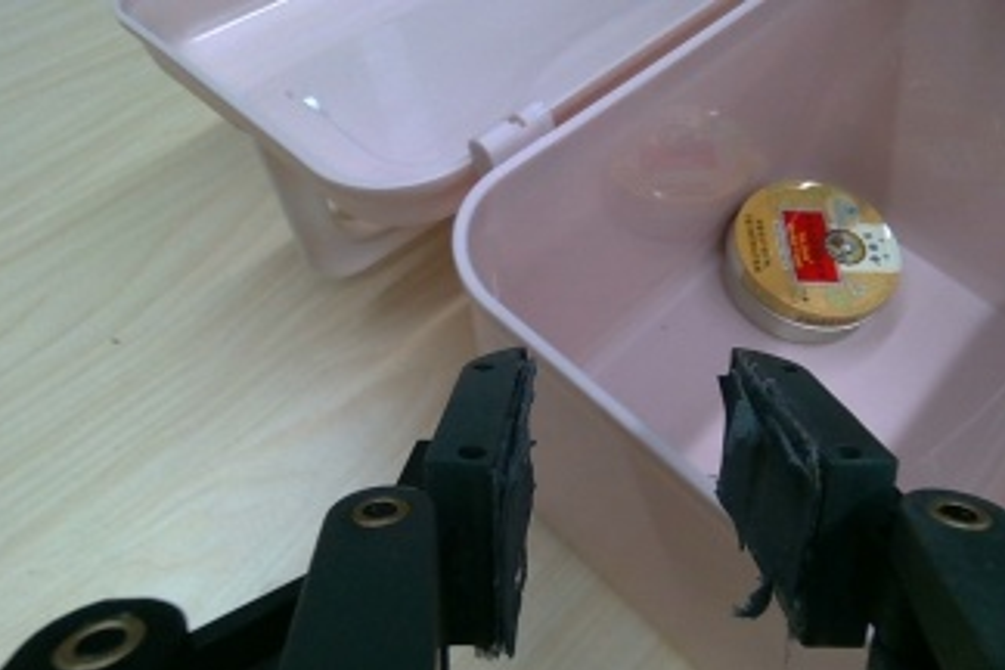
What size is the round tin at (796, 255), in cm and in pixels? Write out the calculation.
Actual size ≈ 6.6 cm
Endpoints: (733, 224), (883, 299)
Apparent size = √((883 - 733)² + (299 - 224)²) = 168 px
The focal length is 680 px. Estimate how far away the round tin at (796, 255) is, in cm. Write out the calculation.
Distance from the camera = focal length · actual size / apparent size = 680 · 6.6 / 168 = 26.7 cm
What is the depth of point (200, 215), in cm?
29.9
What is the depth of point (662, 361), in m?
0.27
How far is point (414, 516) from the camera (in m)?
0.07
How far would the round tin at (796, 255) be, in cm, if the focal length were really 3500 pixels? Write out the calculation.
Distance from the camera = focal length · actual size / apparent size = 3500 · 6.6 / 168 = 137.5 cm
